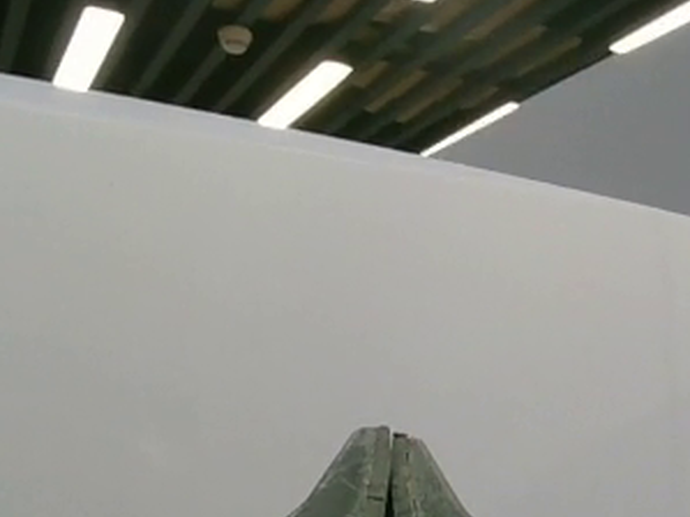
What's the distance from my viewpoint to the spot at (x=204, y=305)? Maybe 14.6 in.
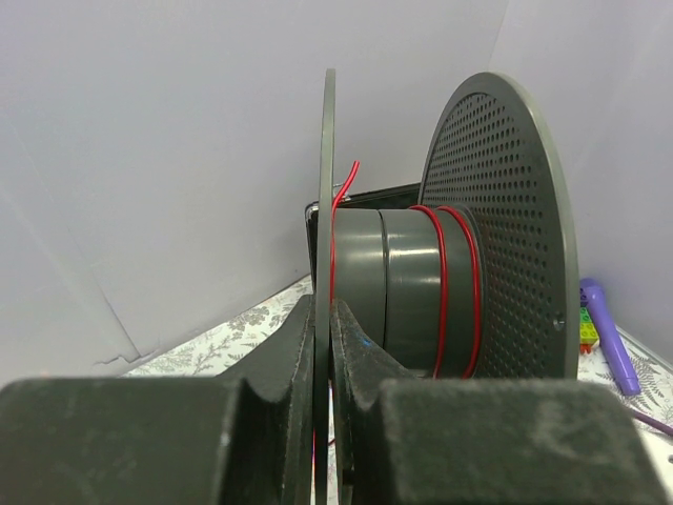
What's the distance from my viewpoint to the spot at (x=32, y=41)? Maybe 15.5 in.
